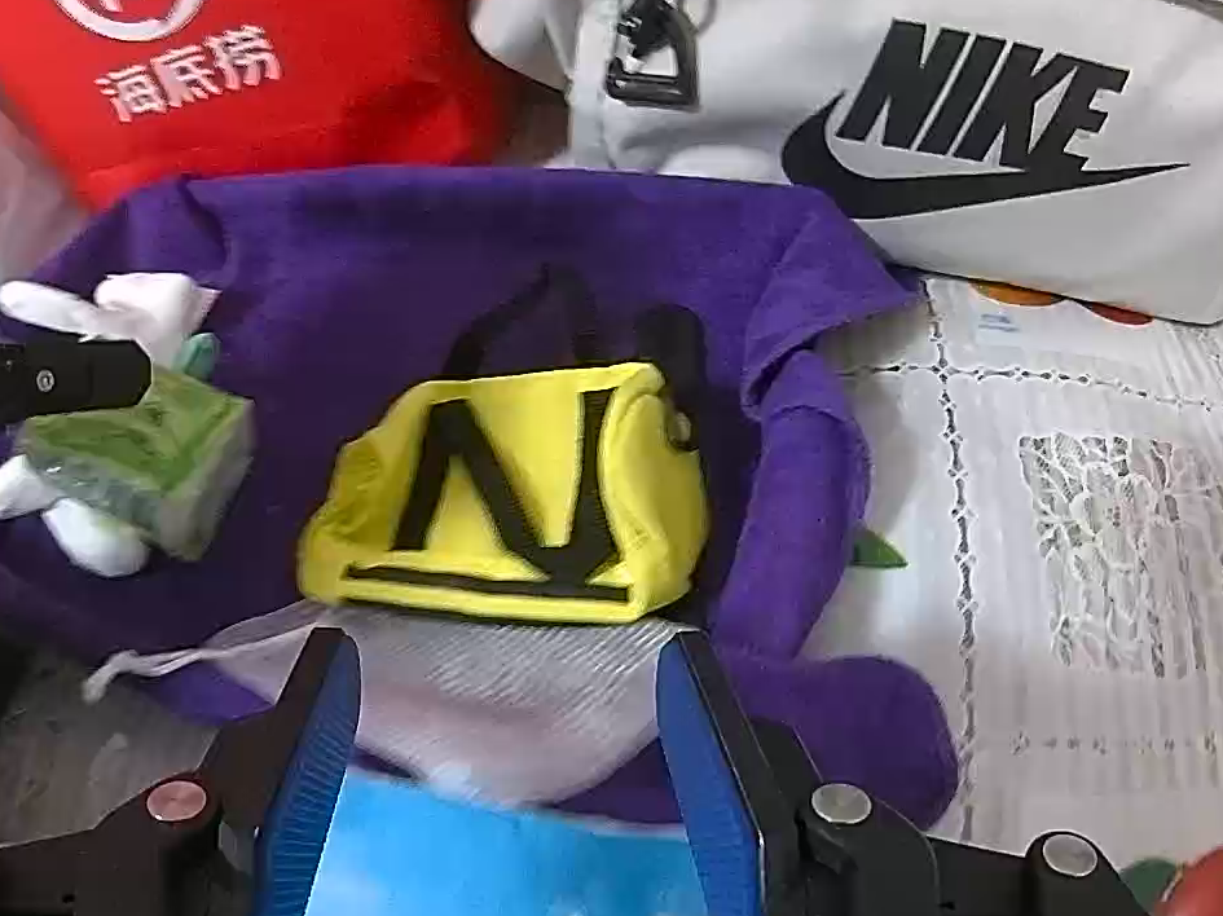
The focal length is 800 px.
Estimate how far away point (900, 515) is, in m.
0.208
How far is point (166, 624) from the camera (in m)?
0.237
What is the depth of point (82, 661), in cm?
23.6
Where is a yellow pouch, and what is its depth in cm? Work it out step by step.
Pixel: (539, 497)
Opposite edges: (309, 521), (702, 484)
Size in pixels = sqrt((702 - 309)^2 + (521 - 484)^2) = 395 px
Real size ≈ 10.8 cm
Depth = focal length * real size / size in pixels = 800 * 10.8 / 395 = 21.9 cm
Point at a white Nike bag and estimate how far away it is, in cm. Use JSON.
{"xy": [1048, 42], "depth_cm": 17.5}
